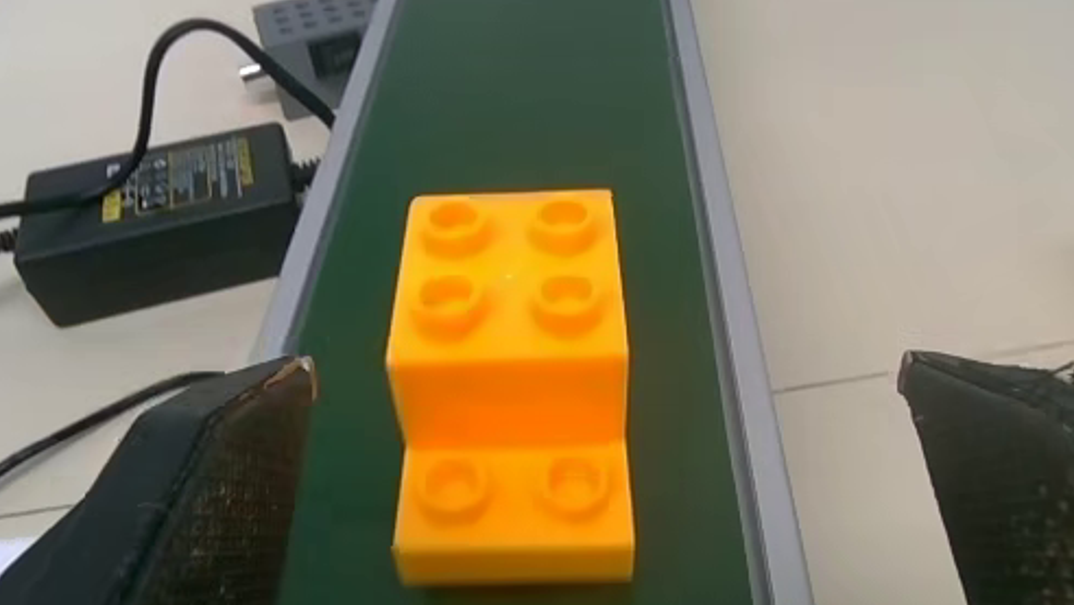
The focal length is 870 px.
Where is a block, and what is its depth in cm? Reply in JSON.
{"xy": [507, 328], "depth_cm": 11.7}
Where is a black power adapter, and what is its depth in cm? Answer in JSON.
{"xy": [201, 219], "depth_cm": 28.4}
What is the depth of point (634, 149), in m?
0.206
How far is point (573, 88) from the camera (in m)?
0.228
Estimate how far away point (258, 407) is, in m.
0.082
